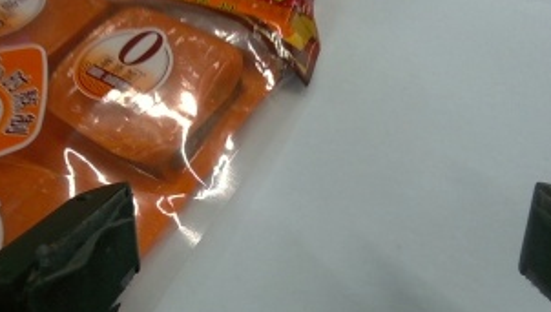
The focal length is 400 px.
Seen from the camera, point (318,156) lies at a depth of 0.155 m.
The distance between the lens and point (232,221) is 0.142 m.
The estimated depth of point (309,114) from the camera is 0.165 m.
